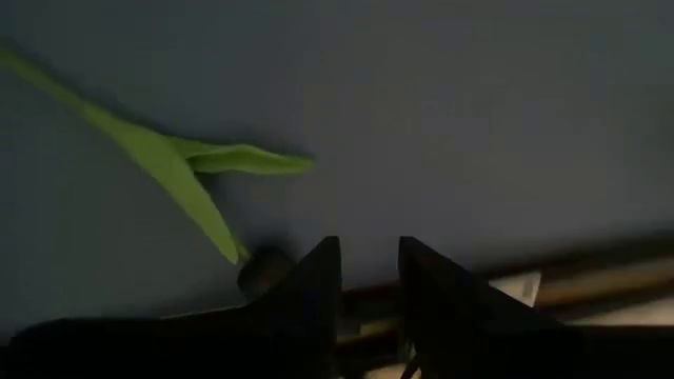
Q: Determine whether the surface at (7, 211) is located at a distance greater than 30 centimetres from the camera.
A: No
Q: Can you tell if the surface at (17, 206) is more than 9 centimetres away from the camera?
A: Yes
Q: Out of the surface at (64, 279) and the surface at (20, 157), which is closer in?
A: The closer one is the surface at (20, 157).
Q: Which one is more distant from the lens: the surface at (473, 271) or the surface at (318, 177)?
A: The surface at (473, 271) is the more distant one.
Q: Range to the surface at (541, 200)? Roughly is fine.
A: About 25 centimetres.
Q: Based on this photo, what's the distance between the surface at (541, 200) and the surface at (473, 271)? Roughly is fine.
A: approx 7 centimetres
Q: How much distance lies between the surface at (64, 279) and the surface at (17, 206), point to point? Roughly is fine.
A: 5 centimetres
